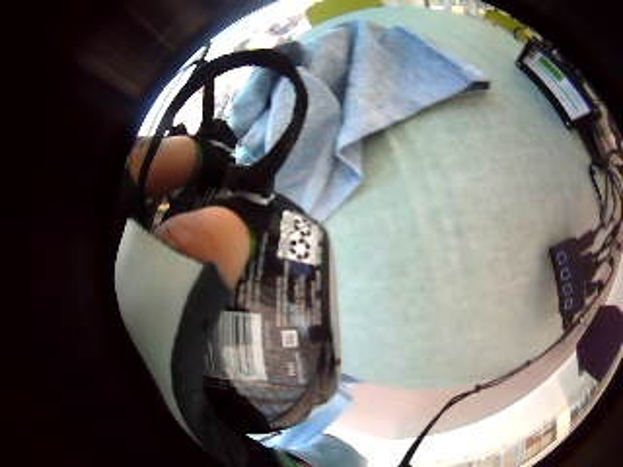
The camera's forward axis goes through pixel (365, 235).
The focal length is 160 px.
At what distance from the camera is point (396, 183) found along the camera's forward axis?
0.15 m

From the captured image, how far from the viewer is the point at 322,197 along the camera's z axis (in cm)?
17.3

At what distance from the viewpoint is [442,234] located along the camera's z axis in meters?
0.14

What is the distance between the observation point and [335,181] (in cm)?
16.4

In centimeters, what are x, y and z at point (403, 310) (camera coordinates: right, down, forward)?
(4.4, 8.5, 16.6)

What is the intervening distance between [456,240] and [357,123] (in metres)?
0.14

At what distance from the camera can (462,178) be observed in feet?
0.41

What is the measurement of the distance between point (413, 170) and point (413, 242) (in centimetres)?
7.0

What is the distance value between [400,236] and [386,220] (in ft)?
0.07

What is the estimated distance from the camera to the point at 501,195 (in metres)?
0.11

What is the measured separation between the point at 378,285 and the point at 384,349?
10.1 centimetres

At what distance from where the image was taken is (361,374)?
0.21 metres

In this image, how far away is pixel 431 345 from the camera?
0.515ft

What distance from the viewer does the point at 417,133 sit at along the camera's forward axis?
0.426 feet

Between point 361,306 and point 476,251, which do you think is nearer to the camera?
point 476,251

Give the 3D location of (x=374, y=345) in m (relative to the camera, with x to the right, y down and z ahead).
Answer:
(0.013, 0.150, 0.184)

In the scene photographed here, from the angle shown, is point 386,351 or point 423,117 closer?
point 423,117

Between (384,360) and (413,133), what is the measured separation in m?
0.29

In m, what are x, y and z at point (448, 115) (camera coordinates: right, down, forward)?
(0.083, -0.118, 0.114)
